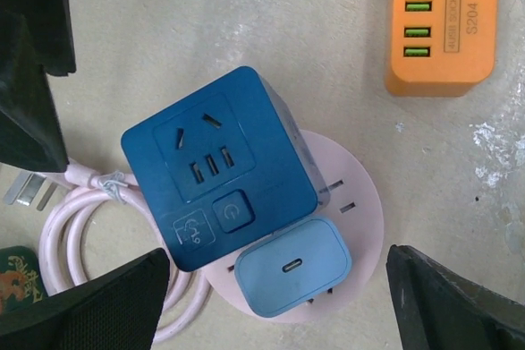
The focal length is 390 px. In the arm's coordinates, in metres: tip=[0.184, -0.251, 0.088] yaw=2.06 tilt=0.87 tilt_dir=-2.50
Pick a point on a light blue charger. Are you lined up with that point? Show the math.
Light blue charger: pixel (294, 265)
Spot straight below the gripper: (284, 251)
Gap right in the image ≈ 0.004 m
Gap up in the image ≈ -0.005 m
Image right, in the arm's axes = (cos(yaw), sin(yaw)) = (cos(2.06), sin(2.06)) = (-0.470, 0.883)
Image up, in the arm's axes = (-sin(yaw), cos(yaw)) = (-0.883, -0.470)
Move = gap right * image right + gap up * image up = 0.004 * (-0.470, 0.883) + (-0.005) * (-0.883, -0.470) = (0.003, 0.006) m
Goal = tip + move = (0.184, -0.251) + (0.003, 0.006) = (0.187, -0.245) m
Distance to move = sqrt(0.003^2 + 0.006^2) = 0.007 m
Lined up (within 0.02 m)? 0.007 < 0.02, so yes
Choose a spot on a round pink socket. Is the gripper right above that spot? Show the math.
Round pink socket: pixel (355, 199)
Spot straight below the gripper: (284, 251)
Gap right in the image ≈ 0.025 m
Gap up in the image ≈ 0.019 m
Image right, in the arm's axes = (cos(yaw), sin(yaw)) = (cos(2.06), sin(2.06)) = (-0.470, 0.883)
Image up, in the arm's axes = (-sin(yaw), cos(yaw)) = (-0.883, -0.470)
Move = gap right * image right + gap up * image up = 0.025 * (-0.470, 0.883) + 0.019 * (-0.883, -0.470) = (-0.029, 0.013) m
Goal = tip + move = (0.184, -0.251) + (-0.029, 0.013) = (0.155, -0.238) m
Distance to move = sqrt((-0.029)^2 + 0.013^2) = 0.032 m
Lined up (within 0.02 m)? 0.032 >= 0.02, so no
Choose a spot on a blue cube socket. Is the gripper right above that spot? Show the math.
Blue cube socket: pixel (218, 154)
Spot straight below the gripper: (284, 251)
Gap right in the image ≈ -0.022 m
Gap up in the image ≈ 0.035 m
Image right, in the arm's axes = (cos(yaw), sin(yaw)) = (cos(2.06), sin(2.06)) = (-0.470, 0.883)
Image up, in the arm's axes = (-sin(yaw), cos(yaw)) = (-0.883, -0.470)
Move = gap right * image right + gap up * image up = -0.022 * (-0.470, 0.883) + 0.035 * (-0.883, -0.470) = (-0.021, -0.036) m
Goal = tip + move = (0.184, -0.251) + (-0.021, -0.036) = (0.163, -0.287) m
Distance to move = sqrt((-0.021)^2 + (-0.036)^2) = 0.042 m
Lined up (within 0.02 m)? 0.042 >= 0.02, so no
